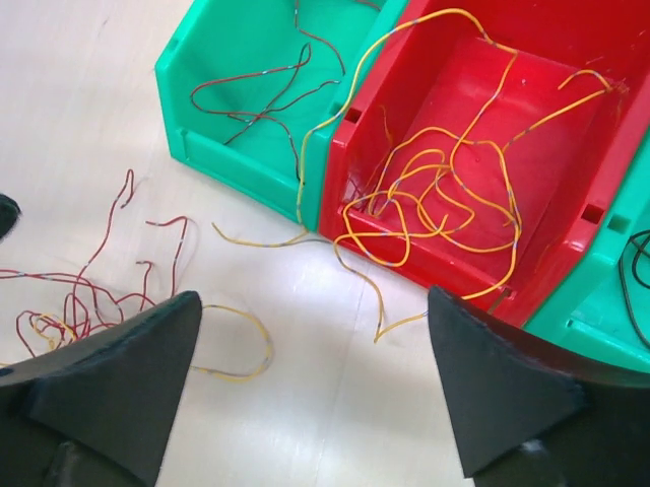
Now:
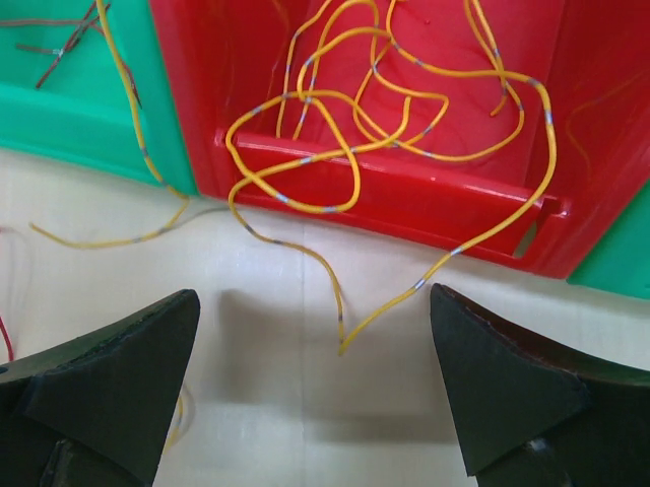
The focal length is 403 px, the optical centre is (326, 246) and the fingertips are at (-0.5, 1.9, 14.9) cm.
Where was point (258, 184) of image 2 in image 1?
[353, 239]
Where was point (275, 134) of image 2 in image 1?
[367, 207]
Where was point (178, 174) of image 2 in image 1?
[310, 220]
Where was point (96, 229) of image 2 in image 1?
[242, 233]
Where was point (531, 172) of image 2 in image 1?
[504, 270]
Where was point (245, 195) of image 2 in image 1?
[344, 241]
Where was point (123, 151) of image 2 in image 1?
[279, 197]
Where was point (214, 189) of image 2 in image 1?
[327, 234]
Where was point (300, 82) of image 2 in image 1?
[391, 188]
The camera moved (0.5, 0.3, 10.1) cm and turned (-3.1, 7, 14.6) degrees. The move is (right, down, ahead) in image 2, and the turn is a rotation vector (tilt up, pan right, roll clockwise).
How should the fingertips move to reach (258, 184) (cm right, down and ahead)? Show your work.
In image 1: (353, 239)
Lens distortion: small
Corrected for the turn = (353, 239) rotated by (3.1, -7, -14.6) degrees = (299, 217)
Shift in x = 299 − 258 = 41 px
Pixels from centre = 299 − 326 = -27 px
Depth = (focal length × move right − pixels from centre × move ahead) / shift = (403 × 0.5 − (-27) × 10.1) / 41 = (201.5 − (-272.7)) / 41 = 474.2 / 41 = 11.6 cm
Right of the camera = (x − centre x) × depth / focal length = (258 − 326) × 11.6 / 403 = -2.0 cm
Down from the camera = (y − centre y) × depth / focal length = (184 − 246) × 11.6 / 403 = -1.8 cm
From the fingertips = (right, down, depth) − fingertips = (-2.0, -1.8, 11.6) − (-0.5, 1.9, 14.9) = (-1.5, -3.7, -3.3) cm
Between the fingers? no
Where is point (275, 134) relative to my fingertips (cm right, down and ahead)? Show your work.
In image 1: (367, 207)
Lens distortion: too large to triangulate
Estimated depth ≈ 15.8 cm
Right of the camera = (x − centre x) × depth / focal length = (275 − 326) × 15.8 / 403 = -2.0 cm
Down from the camera = (y − centre y) × depth / focal length = (134 − 246) × 15.8 / 403 = -4.4 cm
From the fingertips = (right, down, depth) − fingertips = (-2.0, -4.4, 15.8) − (-0.5, 1.9, 14.9) = (-1.5, -6.3, 0.9) cm
Between the fingers? no
